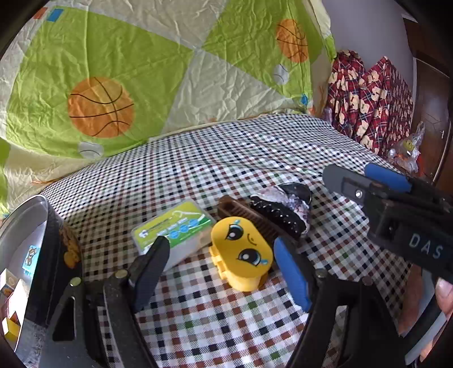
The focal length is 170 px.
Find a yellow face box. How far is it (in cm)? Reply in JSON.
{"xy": [243, 257], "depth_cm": 12.3}
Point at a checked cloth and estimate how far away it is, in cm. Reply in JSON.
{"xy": [197, 322], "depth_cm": 10.9}
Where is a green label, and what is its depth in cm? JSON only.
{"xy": [183, 221], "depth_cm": 16.2}
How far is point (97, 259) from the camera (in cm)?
15.4
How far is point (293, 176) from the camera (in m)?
0.24
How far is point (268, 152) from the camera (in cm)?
31.0
